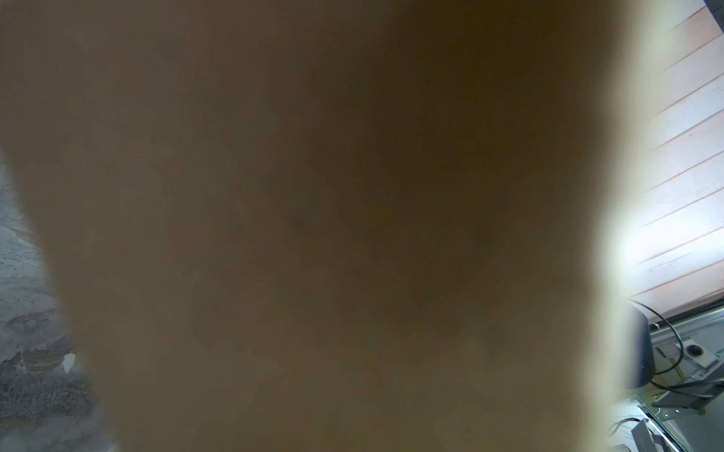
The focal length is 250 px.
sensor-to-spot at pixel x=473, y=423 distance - 64 mm.
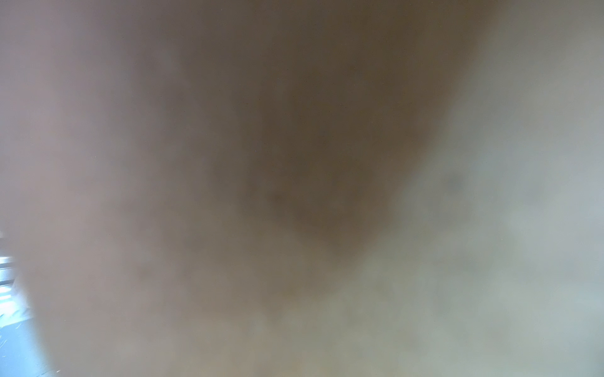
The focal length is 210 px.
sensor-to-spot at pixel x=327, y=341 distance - 31 mm.
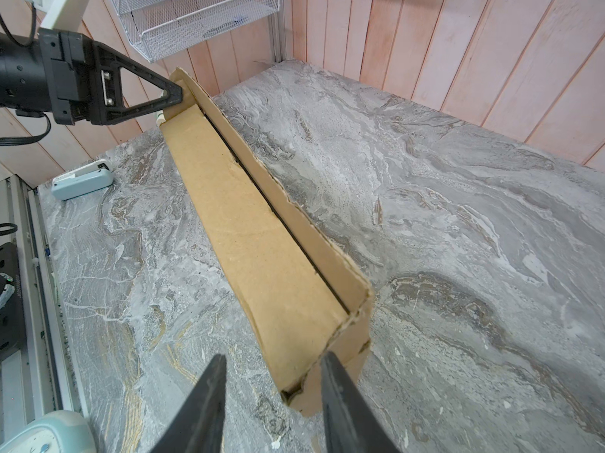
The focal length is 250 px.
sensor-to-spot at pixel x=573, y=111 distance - 421 mm.
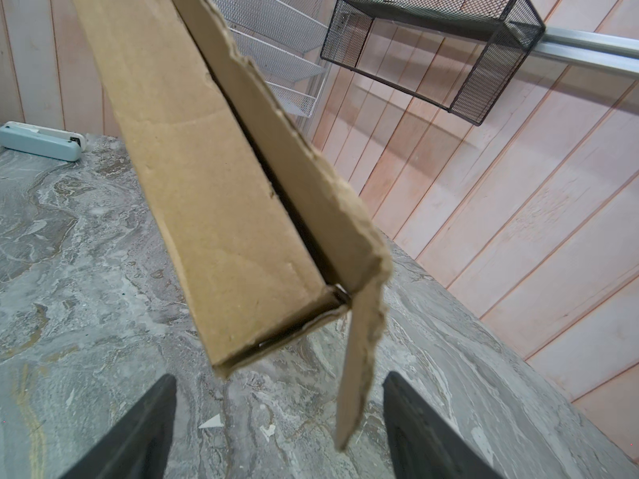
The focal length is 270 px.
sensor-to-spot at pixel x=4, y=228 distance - 254 mm.
